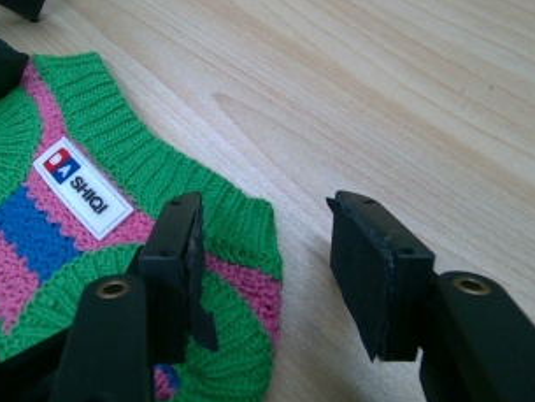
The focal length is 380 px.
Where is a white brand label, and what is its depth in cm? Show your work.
Position in the image: (99, 206)
Edge pixels: (65, 203), (97, 173)
Size in the image = sqrt((97 - 65)^2 + (203 - 173)^2) = 44 px
True size ≈ 1.4 cm
Depth = focal length * true size / size in the image = 380 * 1.4 / 44 = 12.1 cm
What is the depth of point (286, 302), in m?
0.11
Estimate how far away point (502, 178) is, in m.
0.12
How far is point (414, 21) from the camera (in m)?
0.16
